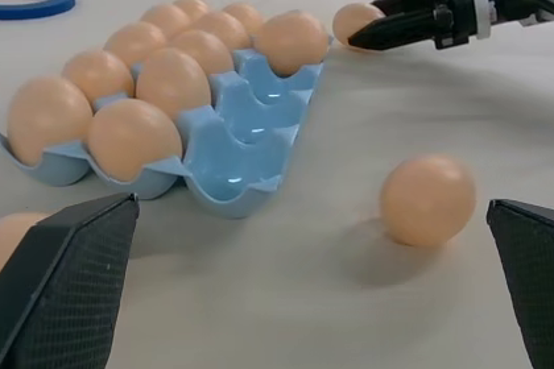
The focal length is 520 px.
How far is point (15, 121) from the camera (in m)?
0.244
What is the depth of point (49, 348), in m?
0.065
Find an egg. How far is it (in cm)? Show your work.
Location: (50, 112)
Edge pixels: (8, 136), (84, 93)
Apparent size = √((84 − 8)² + (136 − 93)²) = 87 px
True size ≈ 4.1 cm
Distance = focal length × true size ÷ apparent size = 520 × 4.1 ÷ 87 = 24.5 cm
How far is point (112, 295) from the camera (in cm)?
8.8
